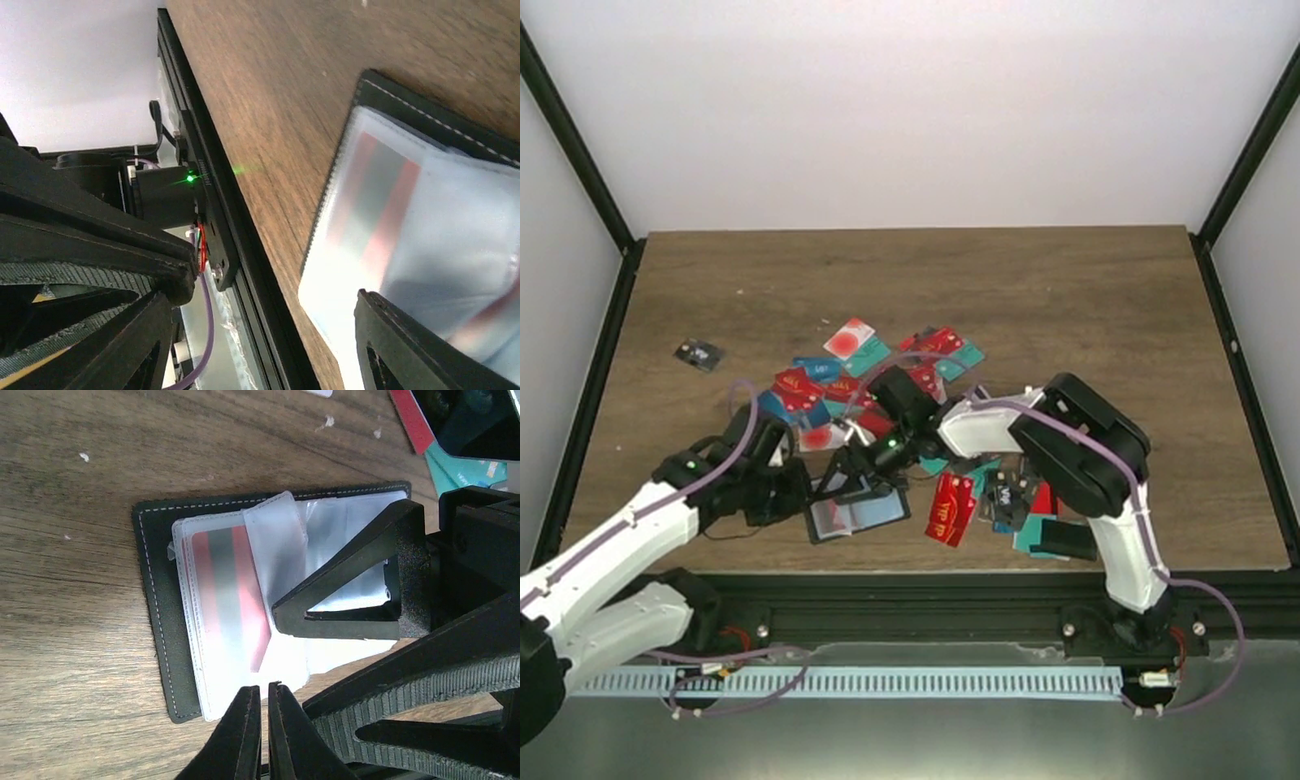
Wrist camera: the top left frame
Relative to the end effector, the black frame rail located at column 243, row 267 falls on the left.
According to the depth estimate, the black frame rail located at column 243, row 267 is 256 millimeters from the camera.
